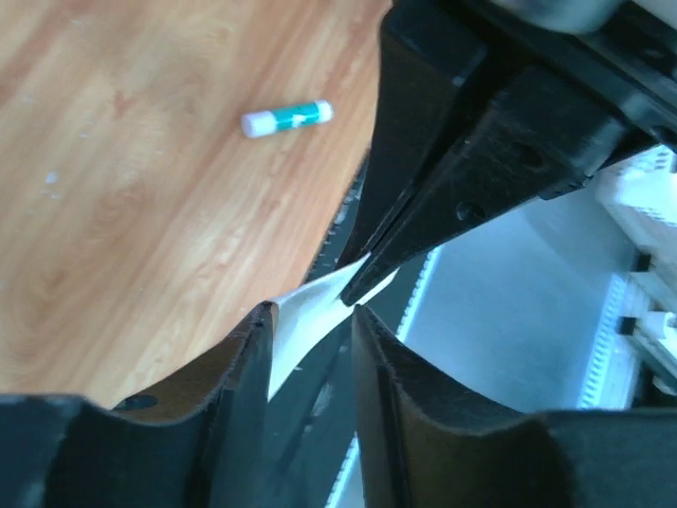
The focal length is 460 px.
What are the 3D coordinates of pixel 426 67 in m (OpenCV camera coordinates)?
(0.018, -0.038, 0.094)

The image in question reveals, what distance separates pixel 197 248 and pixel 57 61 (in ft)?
0.54

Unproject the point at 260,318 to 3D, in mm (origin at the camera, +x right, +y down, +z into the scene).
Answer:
(-22, 18, 125)

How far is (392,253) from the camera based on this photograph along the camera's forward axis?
0.15m

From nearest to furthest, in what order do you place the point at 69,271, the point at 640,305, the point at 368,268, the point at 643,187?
the point at 368,268 < the point at 69,271 < the point at 643,187 < the point at 640,305

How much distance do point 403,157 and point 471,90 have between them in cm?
3.0

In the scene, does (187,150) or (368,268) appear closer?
(368,268)

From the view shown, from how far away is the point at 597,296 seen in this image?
2.246ft

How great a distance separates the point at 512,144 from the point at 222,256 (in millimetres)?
310

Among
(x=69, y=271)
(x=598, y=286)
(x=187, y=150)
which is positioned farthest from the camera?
(x=598, y=286)

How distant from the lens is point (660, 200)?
618 millimetres

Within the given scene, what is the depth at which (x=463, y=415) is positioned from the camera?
0.07m

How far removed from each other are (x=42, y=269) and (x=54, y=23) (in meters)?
0.17

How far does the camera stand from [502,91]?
0.09m

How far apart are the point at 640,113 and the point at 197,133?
33.5 cm

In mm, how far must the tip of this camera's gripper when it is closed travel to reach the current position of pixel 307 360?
273

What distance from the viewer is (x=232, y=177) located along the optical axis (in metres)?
0.38

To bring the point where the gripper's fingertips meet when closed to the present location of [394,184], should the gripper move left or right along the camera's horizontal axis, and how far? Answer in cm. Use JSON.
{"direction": "right", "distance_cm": 2.6}

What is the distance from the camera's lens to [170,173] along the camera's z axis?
354 millimetres

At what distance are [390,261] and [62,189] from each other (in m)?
0.27

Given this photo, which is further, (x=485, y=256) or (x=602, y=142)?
(x=485, y=256)

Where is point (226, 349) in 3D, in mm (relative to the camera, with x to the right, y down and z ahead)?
(-25, 21, 100)

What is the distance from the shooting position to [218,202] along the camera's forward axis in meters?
0.38

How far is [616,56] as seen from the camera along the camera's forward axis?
8.9 cm

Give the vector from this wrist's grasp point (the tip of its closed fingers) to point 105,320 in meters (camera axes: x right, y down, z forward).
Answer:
(-0.161, 0.029, 0.174)

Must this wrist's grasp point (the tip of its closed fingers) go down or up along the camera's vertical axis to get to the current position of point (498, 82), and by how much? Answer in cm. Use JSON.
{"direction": "up", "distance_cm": 5.6}
